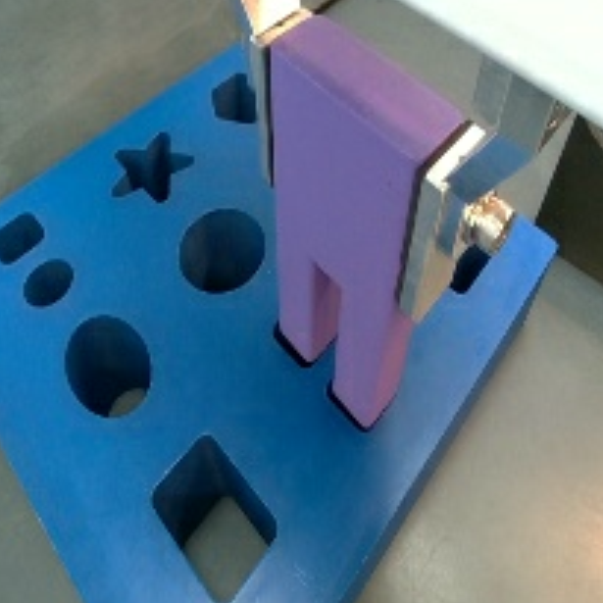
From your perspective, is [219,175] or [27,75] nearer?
[219,175]

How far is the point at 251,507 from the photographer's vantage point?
0.191m

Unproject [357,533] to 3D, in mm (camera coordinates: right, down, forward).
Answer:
(20, 63, 164)

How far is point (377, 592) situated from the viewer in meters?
0.197

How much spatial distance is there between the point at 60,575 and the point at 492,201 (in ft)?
0.693

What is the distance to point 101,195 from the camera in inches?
9.85

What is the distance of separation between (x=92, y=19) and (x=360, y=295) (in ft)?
0.919

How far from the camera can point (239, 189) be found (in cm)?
25.0

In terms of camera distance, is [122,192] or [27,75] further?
[27,75]

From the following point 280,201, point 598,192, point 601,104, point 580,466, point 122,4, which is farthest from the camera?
point 122,4

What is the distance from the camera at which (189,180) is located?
0.835ft

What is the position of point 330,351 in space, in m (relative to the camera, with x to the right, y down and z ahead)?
(0.013, 0.016, 0.200)

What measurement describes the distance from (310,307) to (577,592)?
0.502ft

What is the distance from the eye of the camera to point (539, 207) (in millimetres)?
312

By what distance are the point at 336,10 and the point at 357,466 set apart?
367mm

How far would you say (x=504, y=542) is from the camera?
0.206 meters

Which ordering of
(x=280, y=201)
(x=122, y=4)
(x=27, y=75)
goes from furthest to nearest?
(x=122, y=4) → (x=27, y=75) → (x=280, y=201)

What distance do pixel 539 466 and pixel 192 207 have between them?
202 mm

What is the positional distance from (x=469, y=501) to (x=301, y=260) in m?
0.124

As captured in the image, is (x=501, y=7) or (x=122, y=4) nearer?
(x=501, y=7)

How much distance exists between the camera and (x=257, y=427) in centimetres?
18.5

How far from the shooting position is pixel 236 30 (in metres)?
0.389

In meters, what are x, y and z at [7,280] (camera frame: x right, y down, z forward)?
(-0.140, -0.007, 0.224)
